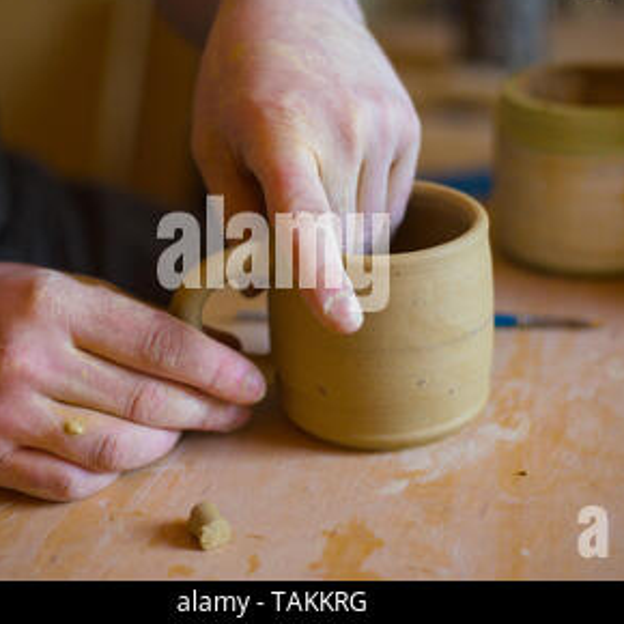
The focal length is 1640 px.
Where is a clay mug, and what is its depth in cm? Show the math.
Pixel: (394, 343)
Edge pixels: (291, 416), (489, 257)
Size in pixels = sqrt((489 - 291)^2 + (416 - 257)^2) = 254 px
Real size: about 9.8 cm
Depth = focal length * real size / size in pixels = 1640 * 9.8 / 254 = 63.3 cm
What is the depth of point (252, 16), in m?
0.703
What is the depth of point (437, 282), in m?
0.616
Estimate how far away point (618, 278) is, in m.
0.765
